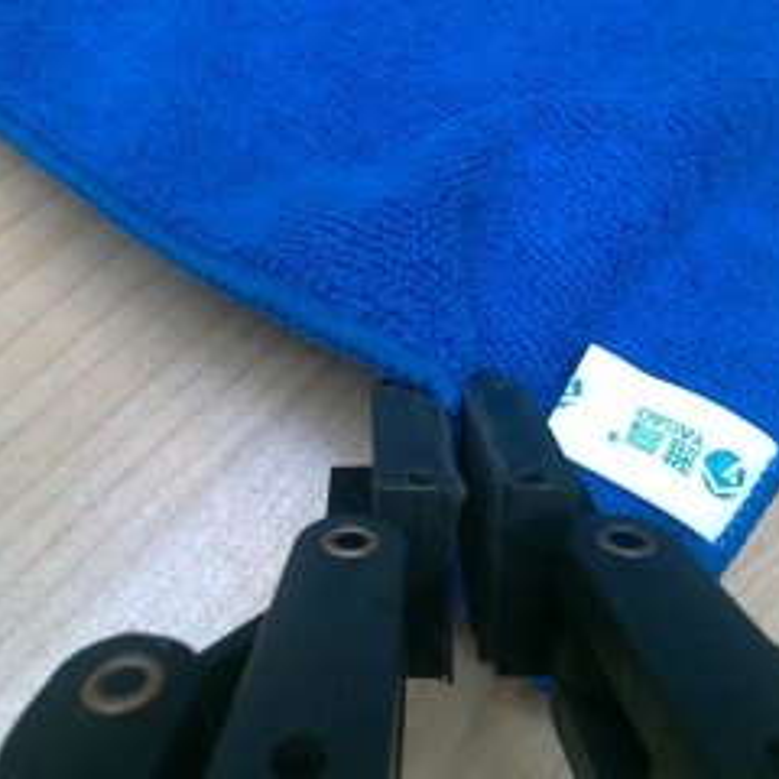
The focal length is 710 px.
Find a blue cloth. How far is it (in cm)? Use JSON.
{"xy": [491, 186], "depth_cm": 11.8}
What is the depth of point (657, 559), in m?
0.067
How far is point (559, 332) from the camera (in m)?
0.109
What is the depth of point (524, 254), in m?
0.114
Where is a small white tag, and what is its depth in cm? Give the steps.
Location: (641, 430)
Edge pixels: (569, 388), (749, 493)
Apparent span = √((749 − 569)² + (493 − 388)²) = 208 px
Real span ≈ 2.9 cm
Depth = focal length × real span / apparent span = 710 × 2.9 / 208 = 9.9 cm
